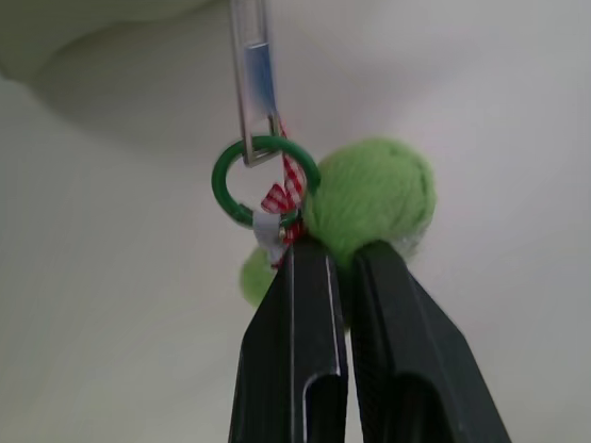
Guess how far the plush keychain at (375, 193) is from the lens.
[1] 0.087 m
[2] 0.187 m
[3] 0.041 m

1

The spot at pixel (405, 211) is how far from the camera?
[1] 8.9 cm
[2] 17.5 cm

1

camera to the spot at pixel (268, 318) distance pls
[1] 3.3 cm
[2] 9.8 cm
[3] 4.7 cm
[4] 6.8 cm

4

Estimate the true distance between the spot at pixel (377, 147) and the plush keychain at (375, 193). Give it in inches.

0.4 in

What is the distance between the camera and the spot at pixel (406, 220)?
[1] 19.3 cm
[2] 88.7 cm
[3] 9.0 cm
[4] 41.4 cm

3

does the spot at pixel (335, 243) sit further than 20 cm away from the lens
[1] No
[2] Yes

1

